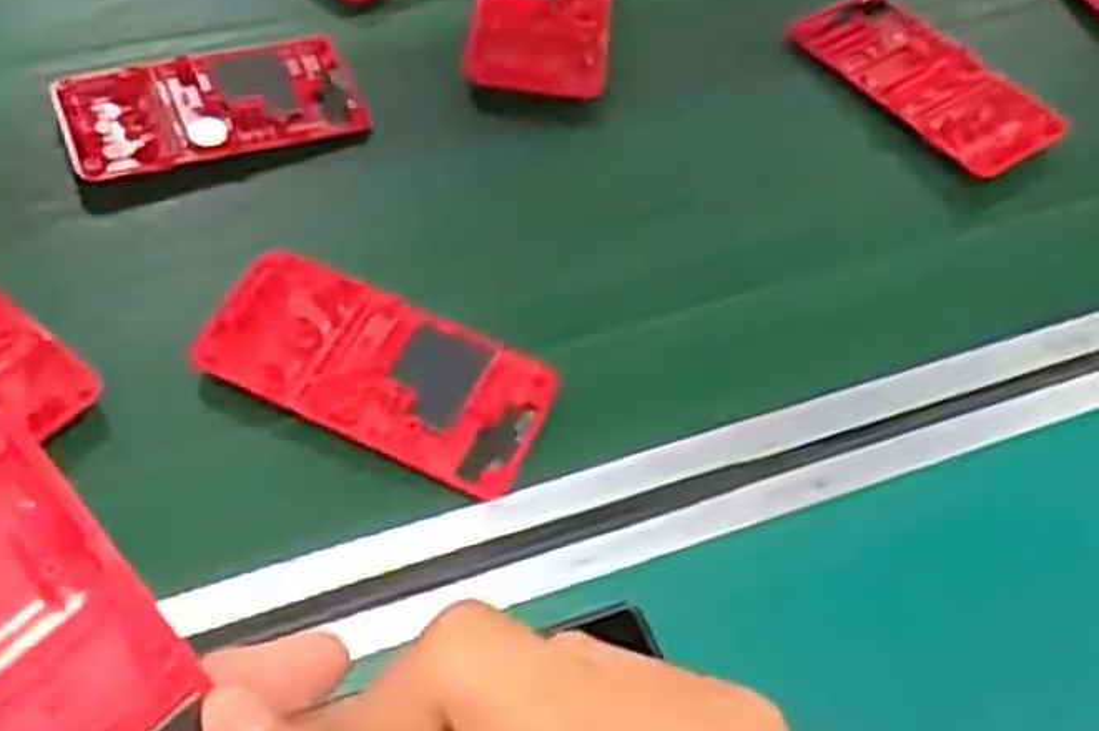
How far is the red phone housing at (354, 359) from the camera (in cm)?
44.7
